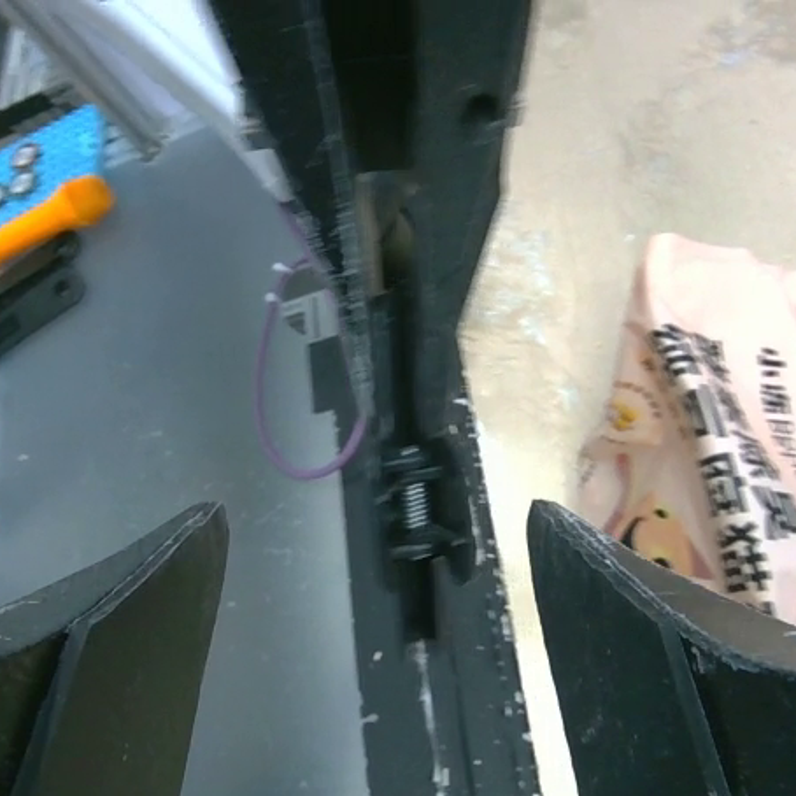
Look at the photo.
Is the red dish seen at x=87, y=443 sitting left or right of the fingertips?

not in frame

